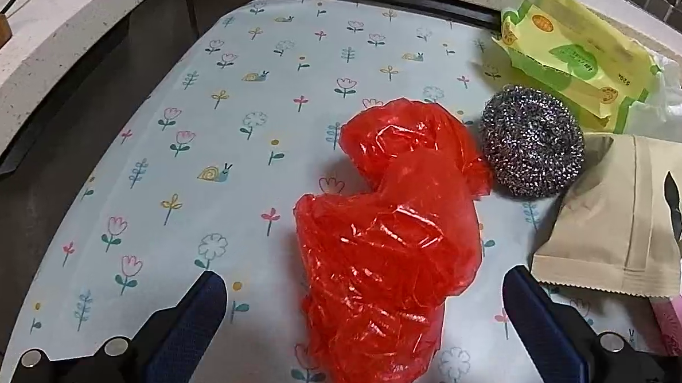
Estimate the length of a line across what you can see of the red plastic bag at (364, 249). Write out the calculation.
Physical size ≈ 6.5 cm
Endpoints: (295, 214), (453, 295)
Size in pixels = √((453 - 295)² + (295 - 214)²) = 178 px
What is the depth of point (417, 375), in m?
0.118
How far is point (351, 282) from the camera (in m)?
0.115
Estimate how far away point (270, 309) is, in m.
0.157
